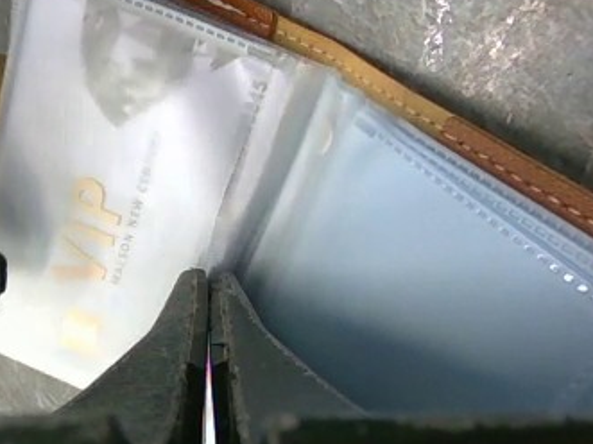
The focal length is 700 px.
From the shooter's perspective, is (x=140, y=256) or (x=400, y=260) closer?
(x=400, y=260)

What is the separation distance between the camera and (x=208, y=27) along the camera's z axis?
0.438ft

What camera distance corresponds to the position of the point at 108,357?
0.16 metres

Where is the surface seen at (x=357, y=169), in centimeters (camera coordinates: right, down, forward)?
(1.0, -0.9, 12.4)

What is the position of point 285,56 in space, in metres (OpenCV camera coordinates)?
(-0.002, -0.031, 0.129)

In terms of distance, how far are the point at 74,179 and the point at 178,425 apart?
8.8 centimetres

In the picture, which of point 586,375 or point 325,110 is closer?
point 586,375

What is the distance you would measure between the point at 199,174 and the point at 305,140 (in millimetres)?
24

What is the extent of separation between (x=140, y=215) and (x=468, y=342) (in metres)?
0.07

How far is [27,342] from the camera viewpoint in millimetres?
159

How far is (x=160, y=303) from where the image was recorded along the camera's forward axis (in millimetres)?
155

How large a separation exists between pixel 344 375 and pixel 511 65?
60 millimetres

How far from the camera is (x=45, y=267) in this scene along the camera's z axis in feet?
0.50

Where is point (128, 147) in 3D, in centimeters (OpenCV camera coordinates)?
(-3.5, -1.6, 14.4)

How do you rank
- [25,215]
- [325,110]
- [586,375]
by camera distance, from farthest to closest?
1. [25,215]
2. [325,110]
3. [586,375]

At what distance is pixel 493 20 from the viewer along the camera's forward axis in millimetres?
114

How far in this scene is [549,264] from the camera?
0.353ft

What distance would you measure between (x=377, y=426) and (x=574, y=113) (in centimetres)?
8.8

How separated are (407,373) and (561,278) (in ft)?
0.10

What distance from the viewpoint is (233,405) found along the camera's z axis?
81mm

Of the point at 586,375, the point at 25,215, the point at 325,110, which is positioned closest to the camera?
the point at 586,375

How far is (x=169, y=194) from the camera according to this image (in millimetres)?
145
